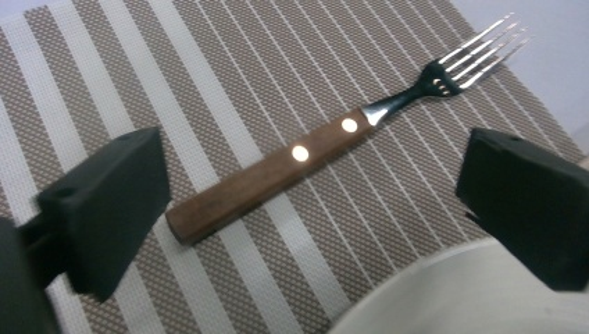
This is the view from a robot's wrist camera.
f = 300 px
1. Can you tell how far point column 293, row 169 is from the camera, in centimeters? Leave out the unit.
12.7
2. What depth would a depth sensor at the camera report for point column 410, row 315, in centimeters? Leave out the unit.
9.5
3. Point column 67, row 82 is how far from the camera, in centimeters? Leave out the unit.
14.0
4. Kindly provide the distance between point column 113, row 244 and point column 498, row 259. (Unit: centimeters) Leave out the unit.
11.7
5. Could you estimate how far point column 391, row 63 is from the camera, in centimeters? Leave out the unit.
16.7
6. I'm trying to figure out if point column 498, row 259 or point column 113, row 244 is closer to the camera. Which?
point column 113, row 244
